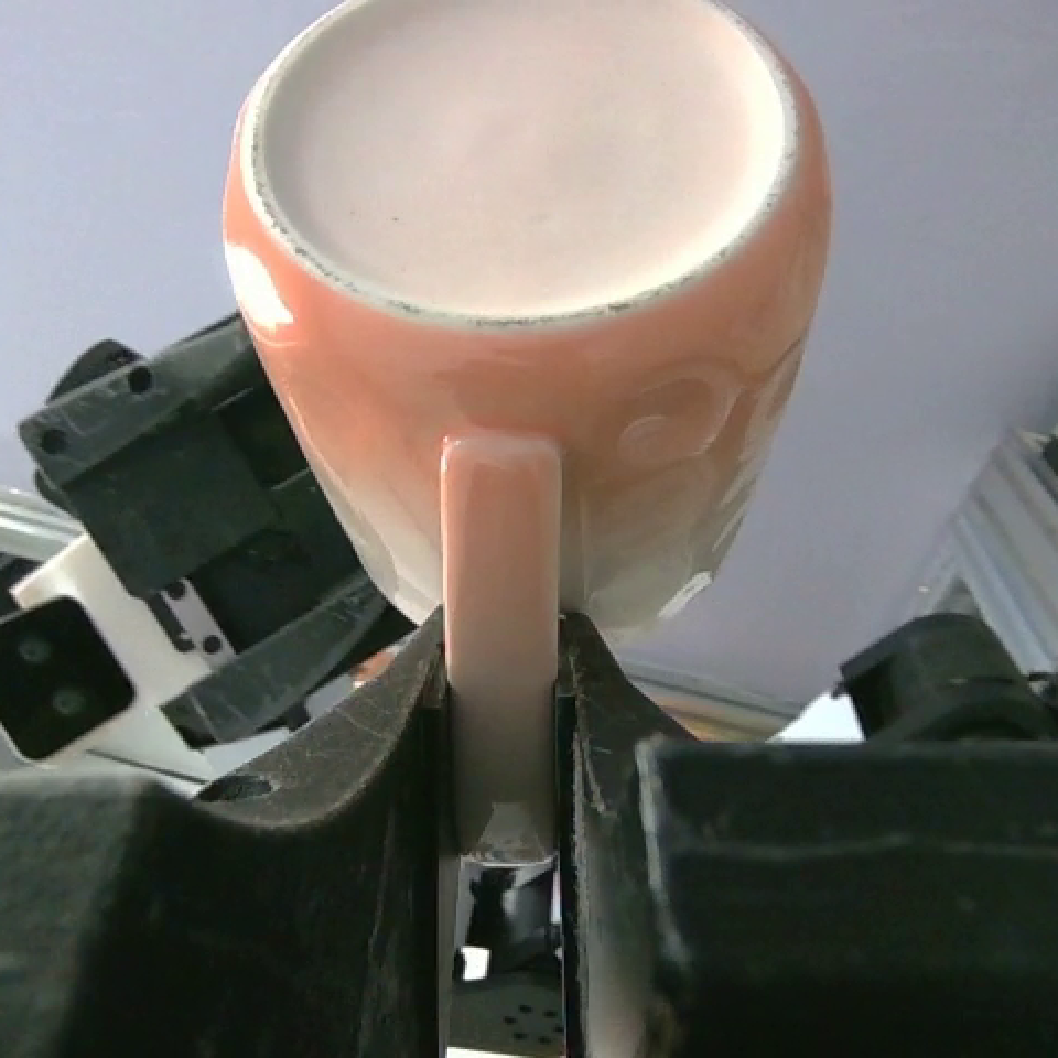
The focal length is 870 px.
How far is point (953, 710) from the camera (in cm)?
35.1
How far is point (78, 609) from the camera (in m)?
0.26
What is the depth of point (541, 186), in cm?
10.8
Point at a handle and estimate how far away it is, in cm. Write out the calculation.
Pixel: (501, 640)
Endpoints: (446, 648), (556, 648)
Span in pixels = 556 - 446 = 110 px
Real span ≈ 1.4 cm
Depth = focal length × real span / span in pixels = 870 × 1.4 / 110 = 11.1 cm
